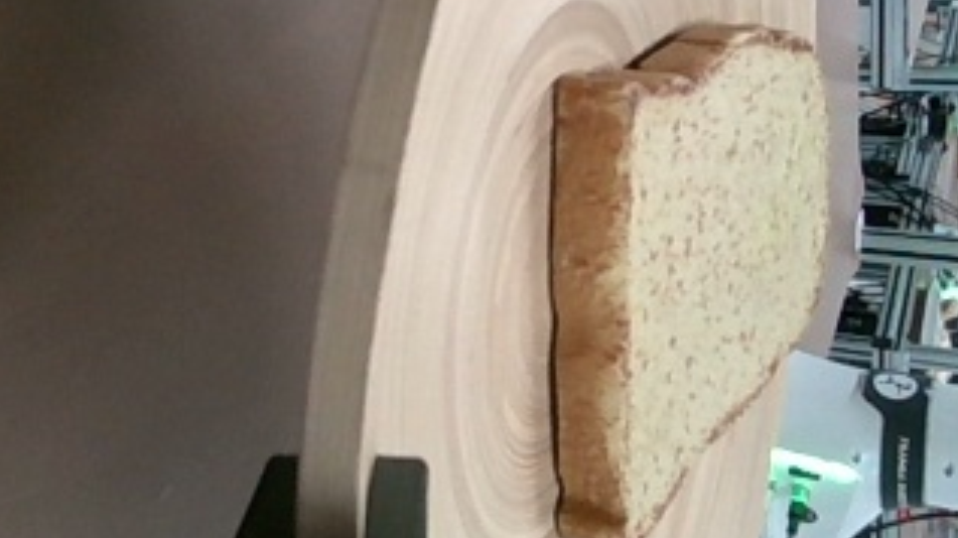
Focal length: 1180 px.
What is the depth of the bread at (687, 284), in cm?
29.8
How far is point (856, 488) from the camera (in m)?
1.041
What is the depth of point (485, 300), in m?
0.232
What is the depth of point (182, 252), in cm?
33.3
